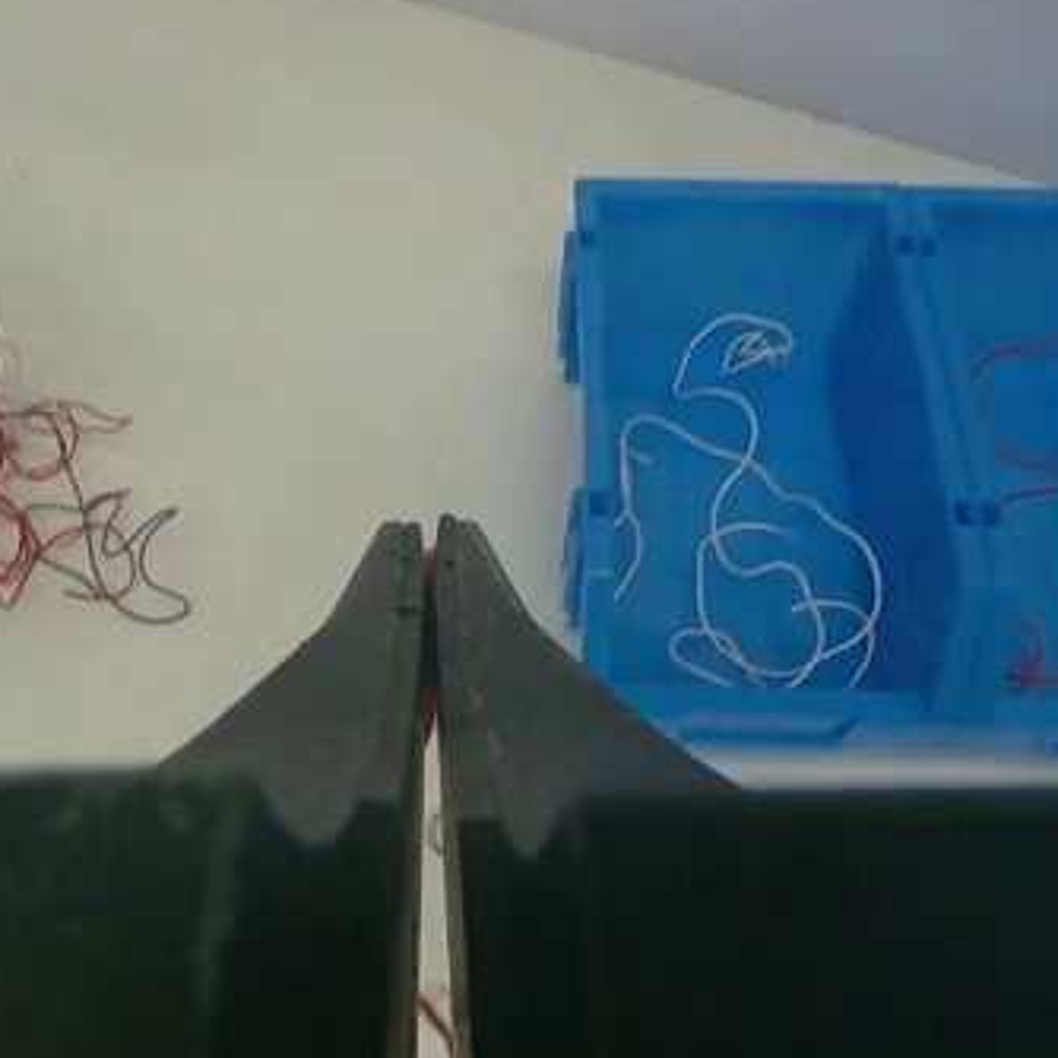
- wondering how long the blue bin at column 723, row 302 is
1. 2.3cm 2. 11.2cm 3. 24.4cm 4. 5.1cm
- 3. 24.4cm
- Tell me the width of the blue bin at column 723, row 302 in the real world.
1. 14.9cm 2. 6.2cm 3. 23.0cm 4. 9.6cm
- 1. 14.9cm
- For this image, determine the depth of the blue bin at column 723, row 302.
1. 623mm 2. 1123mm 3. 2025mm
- 1. 623mm
